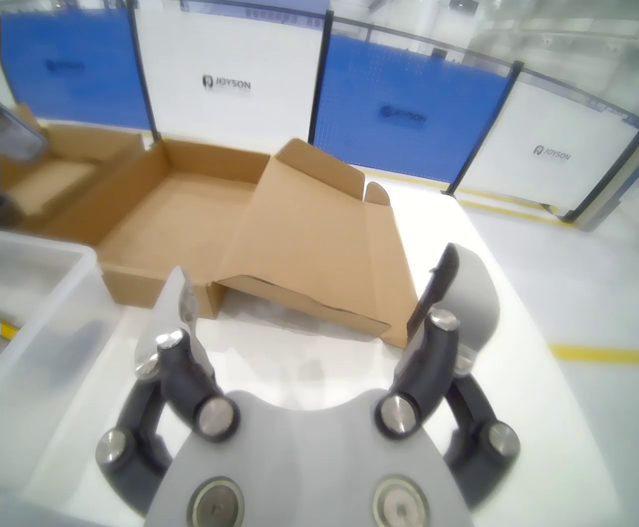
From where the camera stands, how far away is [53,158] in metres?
0.47

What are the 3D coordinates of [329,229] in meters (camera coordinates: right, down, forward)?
(0.029, -0.039, 0.385)

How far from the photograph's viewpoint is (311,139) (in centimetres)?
222.6

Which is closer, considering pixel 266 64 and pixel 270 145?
pixel 266 64

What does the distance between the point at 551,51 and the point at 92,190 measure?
301.5cm

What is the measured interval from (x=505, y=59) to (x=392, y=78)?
92.6 cm

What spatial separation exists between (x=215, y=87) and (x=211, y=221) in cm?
220.1

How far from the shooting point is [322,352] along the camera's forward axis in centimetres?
27.6

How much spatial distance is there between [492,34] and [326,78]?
131.1 cm

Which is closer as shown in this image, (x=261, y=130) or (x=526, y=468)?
(x=526, y=468)

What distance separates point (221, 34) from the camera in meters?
1.75

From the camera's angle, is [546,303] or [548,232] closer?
[546,303]

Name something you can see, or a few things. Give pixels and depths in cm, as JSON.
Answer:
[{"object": "counter", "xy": [310, 359], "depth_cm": 26.8}]

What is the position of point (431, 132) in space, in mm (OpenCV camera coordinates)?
(1108, -1116, 2151)

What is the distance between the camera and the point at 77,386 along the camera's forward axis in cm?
21.3

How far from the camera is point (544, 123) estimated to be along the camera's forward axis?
2034mm

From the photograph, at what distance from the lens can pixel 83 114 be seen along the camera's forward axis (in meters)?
2.21

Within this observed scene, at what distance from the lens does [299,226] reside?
0.36 m
